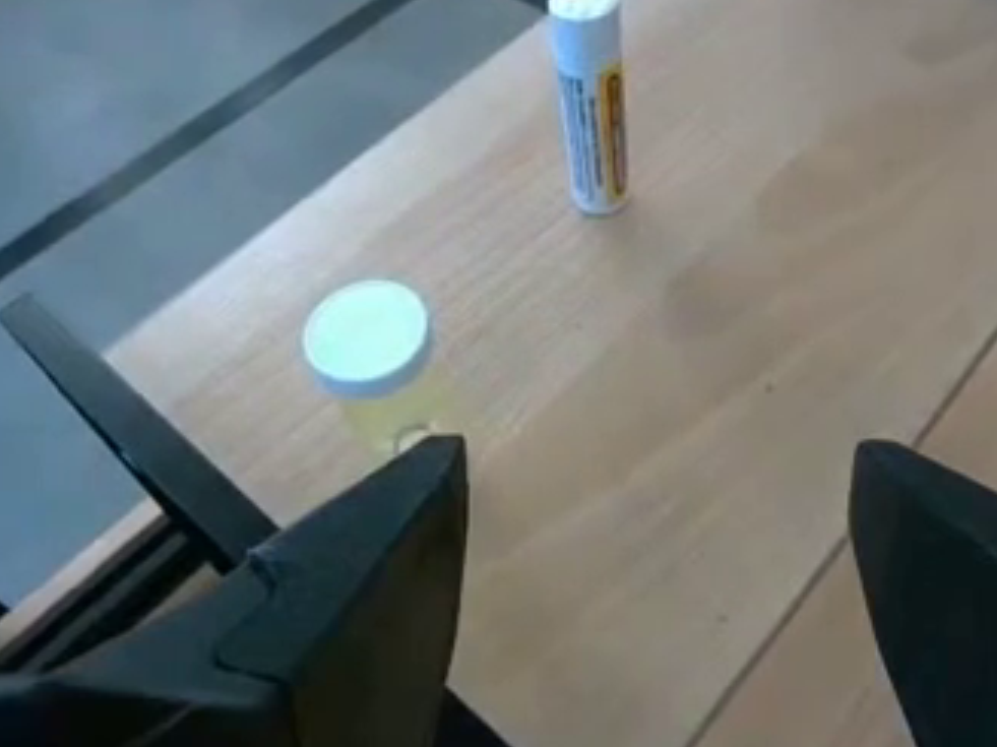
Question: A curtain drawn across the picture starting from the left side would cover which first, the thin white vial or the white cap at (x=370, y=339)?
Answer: the white cap

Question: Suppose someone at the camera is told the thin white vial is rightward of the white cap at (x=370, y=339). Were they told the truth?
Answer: yes

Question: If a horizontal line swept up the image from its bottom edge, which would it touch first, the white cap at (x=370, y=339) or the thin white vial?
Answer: the white cap

